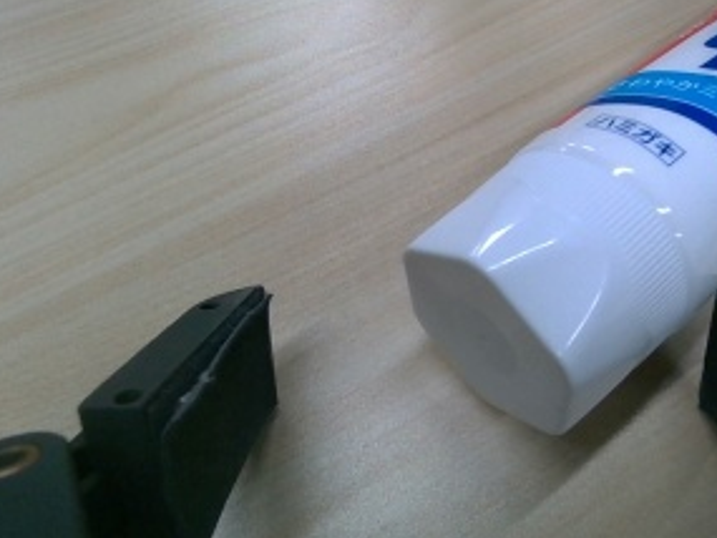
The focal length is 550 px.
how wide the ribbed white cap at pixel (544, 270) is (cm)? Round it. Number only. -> 4
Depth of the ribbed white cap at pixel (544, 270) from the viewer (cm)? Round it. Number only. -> 8
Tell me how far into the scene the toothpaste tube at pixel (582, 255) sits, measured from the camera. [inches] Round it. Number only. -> 3
